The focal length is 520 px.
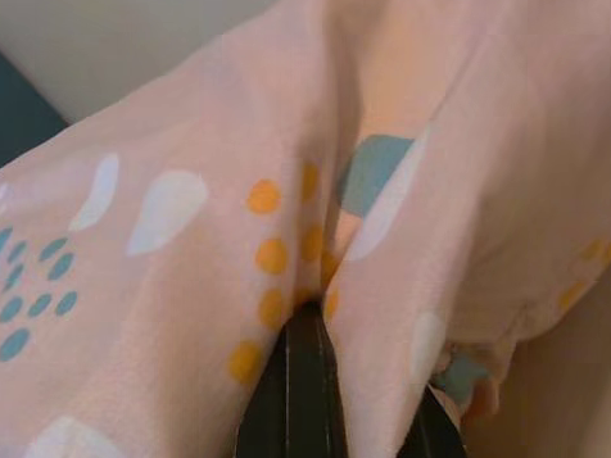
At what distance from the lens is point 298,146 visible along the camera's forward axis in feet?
0.333

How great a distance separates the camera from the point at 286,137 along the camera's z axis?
0.103 m

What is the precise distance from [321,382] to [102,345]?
0.037 m

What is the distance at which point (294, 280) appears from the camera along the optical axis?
91mm

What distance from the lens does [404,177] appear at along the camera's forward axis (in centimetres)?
9.4

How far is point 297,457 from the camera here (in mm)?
63

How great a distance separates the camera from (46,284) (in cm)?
11.4

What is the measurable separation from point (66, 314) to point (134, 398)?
0.117ft

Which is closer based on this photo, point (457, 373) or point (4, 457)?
point (4, 457)

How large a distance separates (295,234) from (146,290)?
28 mm

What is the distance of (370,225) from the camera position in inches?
3.59

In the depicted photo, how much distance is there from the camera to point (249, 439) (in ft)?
0.216

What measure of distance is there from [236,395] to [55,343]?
0.040m

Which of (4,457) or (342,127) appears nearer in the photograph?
(4,457)

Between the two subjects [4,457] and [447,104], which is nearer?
[4,457]

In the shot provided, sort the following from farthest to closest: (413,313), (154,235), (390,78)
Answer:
(390,78) → (154,235) → (413,313)

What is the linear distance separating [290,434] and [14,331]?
0.244ft

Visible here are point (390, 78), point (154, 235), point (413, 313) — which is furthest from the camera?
point (390, 78)

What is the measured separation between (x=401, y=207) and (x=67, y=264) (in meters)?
0.075

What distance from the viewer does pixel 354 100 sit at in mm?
118

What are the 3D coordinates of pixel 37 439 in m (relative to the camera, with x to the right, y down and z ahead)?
(-0.040, 0.031, 0.074)

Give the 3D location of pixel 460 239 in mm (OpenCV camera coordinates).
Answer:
(24, 2, 81)

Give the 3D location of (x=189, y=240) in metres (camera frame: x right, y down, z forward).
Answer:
(-0.021, 0.002, 0.093)
